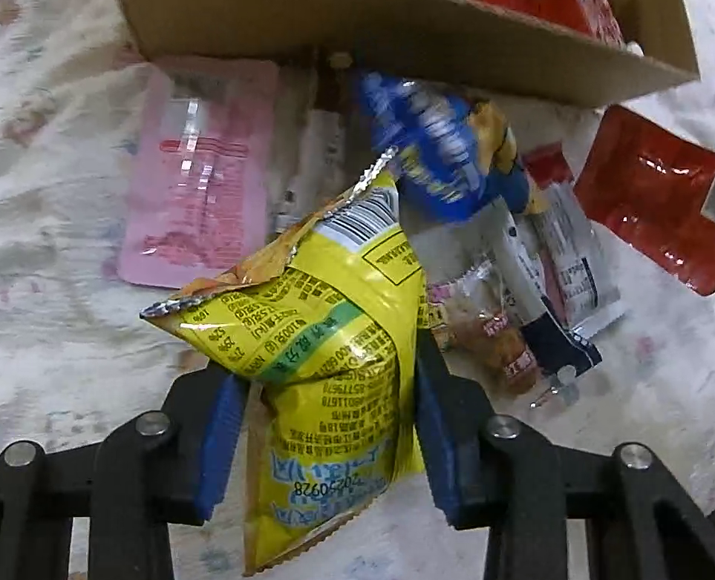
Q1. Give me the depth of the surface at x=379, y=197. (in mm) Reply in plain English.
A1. Maybe 130 millimetres.

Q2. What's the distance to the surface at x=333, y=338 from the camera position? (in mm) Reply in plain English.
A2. About 96 millimetres from the camera.

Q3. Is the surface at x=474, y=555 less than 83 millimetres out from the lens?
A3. no

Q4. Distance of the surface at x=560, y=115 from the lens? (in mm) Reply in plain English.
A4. About 239 millimetres from the camera.

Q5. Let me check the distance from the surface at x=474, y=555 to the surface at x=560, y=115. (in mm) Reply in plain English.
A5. Approximately 238 millimetres.

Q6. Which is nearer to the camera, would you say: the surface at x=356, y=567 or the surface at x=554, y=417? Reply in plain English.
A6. I'd say the surface at x=356, y=567.

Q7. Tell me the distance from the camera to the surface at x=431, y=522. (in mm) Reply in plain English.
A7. 173 millimetres.

